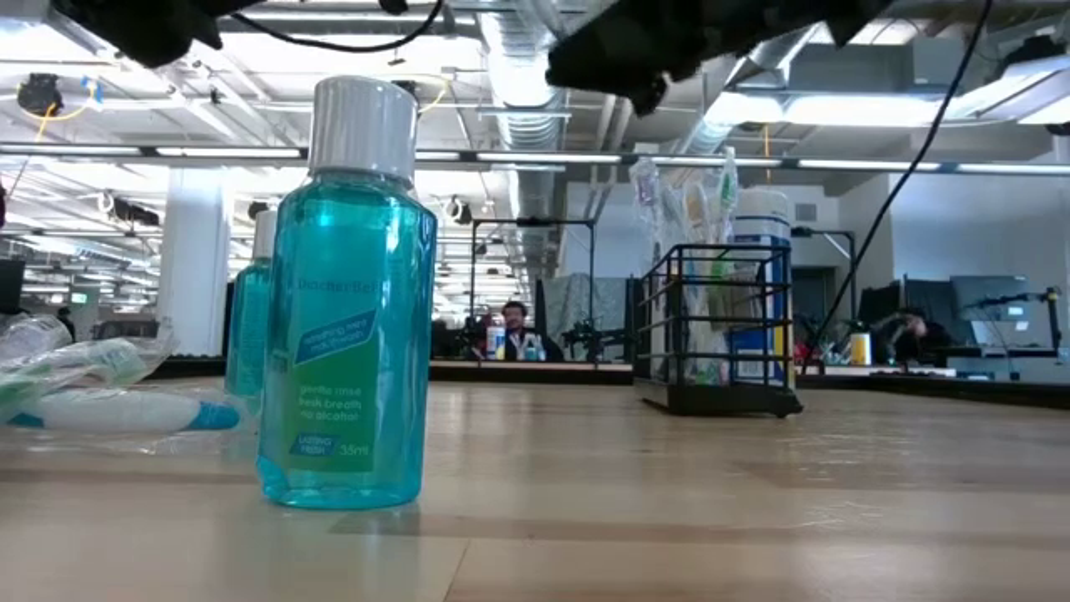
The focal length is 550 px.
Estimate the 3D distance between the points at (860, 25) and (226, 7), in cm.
42.2
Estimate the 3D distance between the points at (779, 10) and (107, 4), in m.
0.422
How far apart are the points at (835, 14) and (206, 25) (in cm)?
41.9
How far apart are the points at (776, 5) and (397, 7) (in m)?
0.291
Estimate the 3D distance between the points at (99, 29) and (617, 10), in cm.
33.1
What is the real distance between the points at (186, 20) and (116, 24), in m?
0.048
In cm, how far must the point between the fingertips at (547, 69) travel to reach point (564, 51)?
2.0
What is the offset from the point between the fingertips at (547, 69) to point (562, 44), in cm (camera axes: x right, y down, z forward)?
0.9, -0.9, -1.7
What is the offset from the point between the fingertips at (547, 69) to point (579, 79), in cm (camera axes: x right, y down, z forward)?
2.2, 0.1, 1.3
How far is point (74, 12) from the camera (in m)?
0.337
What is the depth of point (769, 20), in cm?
34.3
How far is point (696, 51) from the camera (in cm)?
35.4
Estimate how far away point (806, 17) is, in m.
0.359
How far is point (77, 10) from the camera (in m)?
0.338
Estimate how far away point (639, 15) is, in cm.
33.8
